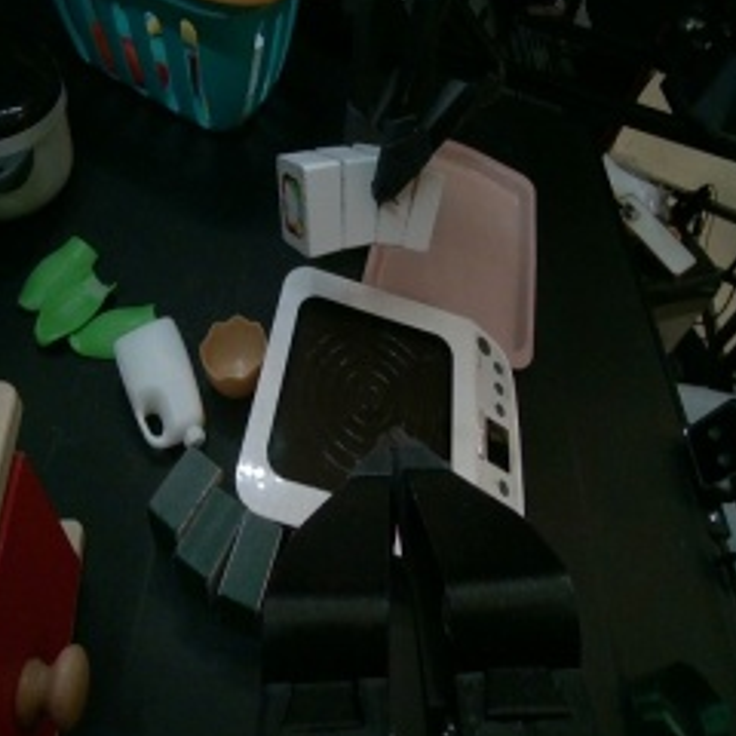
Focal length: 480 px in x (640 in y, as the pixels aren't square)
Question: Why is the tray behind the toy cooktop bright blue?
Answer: It isn't blue; the tray is pink.

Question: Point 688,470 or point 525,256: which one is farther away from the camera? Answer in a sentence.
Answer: From the camera's viewpoint, the farther of point 688,470 and point 525,256 is point 525,256.

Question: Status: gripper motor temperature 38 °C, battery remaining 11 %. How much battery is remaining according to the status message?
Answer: 11 %

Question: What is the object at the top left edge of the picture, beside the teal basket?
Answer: It is a rounded, pale pot-like object with a dark top.

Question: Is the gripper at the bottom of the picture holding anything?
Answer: No, its black jaws look closed with nothing clearly held between them.

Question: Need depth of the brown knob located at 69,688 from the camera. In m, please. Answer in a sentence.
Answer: From the viewpoint of this photo, the brown knob located at 69,688 is 0.18 m away.

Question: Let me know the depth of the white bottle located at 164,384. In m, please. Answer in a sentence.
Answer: The depth at the white bottle located at 164,384 is 0.30 m.

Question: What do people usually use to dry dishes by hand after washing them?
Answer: A dish towel

